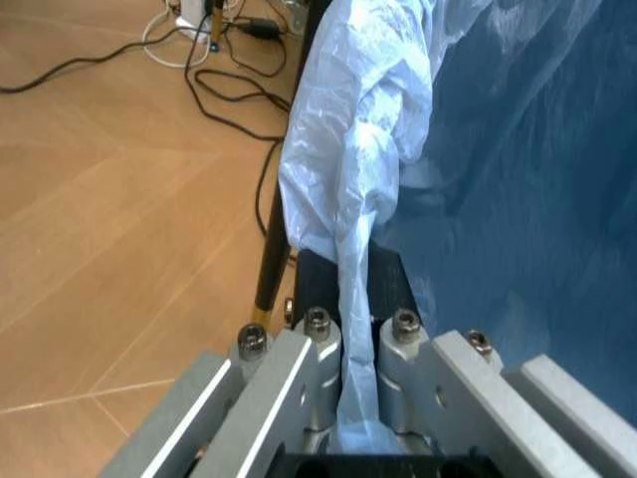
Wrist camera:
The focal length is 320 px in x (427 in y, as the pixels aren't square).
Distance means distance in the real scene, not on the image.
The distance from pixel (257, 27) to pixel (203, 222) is 69.1 centimeters.
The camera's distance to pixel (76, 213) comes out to 55.7 centimeters.
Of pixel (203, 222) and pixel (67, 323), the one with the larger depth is pixel (203, 222).
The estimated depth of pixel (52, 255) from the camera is 50.8 centimeters.
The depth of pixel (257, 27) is 108.0 centimeters.
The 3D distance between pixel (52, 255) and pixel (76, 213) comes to 7.2 centimeters.
